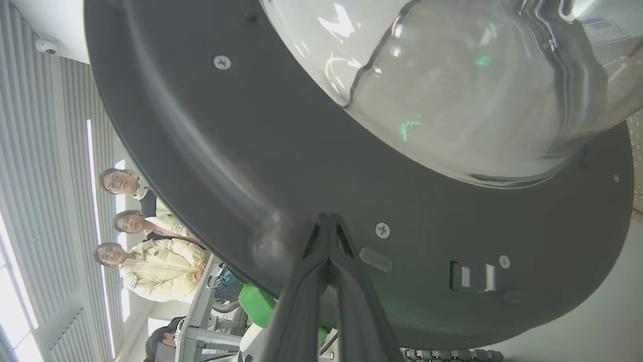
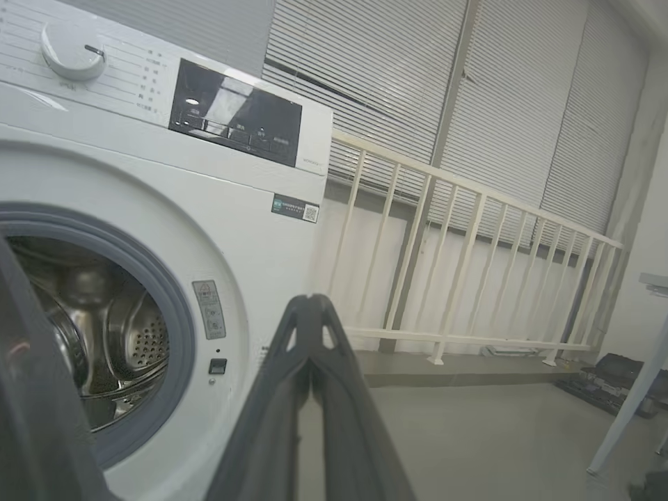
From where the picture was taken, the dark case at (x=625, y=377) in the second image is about 170.0 cm away.
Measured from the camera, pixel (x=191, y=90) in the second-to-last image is 10.1 cm away.
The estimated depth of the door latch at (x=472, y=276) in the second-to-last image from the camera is 11.2 cm.
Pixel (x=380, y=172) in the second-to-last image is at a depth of 11.9 cm.
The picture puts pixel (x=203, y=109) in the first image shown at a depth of 10.1 cm.
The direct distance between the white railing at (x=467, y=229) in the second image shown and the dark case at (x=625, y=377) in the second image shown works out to 113.6 cm.
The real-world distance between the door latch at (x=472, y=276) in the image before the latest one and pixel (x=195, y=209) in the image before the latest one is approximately 12.2 cm.
